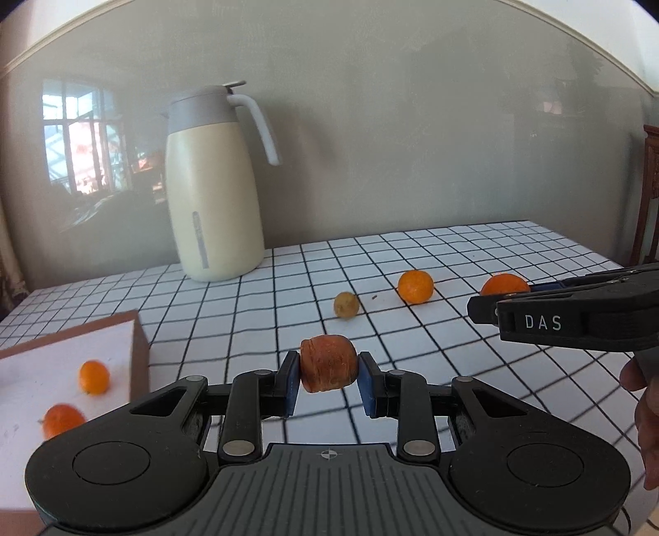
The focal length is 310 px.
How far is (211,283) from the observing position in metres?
0.41

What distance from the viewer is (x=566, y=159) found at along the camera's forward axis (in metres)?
0.58

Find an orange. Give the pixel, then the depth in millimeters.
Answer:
(415, 285), 314 millimeters

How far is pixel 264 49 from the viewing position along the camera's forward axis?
40.2 cm

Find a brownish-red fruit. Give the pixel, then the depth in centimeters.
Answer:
(328, 363), 13.5 centimeters

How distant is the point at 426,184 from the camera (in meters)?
0.55

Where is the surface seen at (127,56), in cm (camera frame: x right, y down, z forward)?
(-36.5, -41.2, 34.8)

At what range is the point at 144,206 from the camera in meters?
0.48

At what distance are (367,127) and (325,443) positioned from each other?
49.4 centimetres

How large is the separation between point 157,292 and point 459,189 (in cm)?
57.7

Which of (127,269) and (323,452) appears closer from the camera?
(323,452)

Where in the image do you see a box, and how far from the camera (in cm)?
(136,334), 23.9 cm

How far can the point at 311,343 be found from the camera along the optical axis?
14.4cm

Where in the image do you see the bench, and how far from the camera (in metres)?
(433, 256), 0.445 metres

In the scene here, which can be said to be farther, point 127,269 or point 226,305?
point 127,269

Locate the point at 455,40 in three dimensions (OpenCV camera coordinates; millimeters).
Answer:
(252, -489, 432)

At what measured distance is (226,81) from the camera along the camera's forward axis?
41.6cm

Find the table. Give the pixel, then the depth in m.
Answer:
[412, 256], 0.447 m

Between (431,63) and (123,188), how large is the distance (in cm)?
62.0

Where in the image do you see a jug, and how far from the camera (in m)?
(214, 182), 0.362 m

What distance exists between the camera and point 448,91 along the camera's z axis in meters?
0.48

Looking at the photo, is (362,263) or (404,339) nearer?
(404,339)

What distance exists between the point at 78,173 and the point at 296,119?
1.433ft
